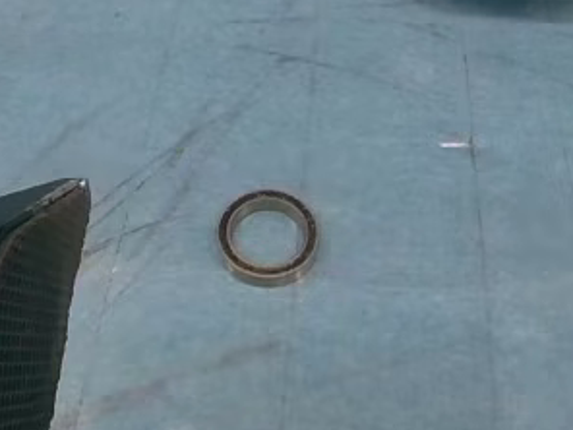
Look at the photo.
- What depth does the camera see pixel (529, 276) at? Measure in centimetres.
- 16.1 centimetres.
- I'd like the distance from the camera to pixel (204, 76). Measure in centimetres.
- 18.5 centimetres.
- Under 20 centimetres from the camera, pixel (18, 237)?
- Yes.
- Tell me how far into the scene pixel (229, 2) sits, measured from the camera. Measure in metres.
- 0.199 metres.
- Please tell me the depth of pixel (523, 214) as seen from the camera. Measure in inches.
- 6.6 inches.
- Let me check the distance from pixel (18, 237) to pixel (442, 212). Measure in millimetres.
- 108 millimetres.
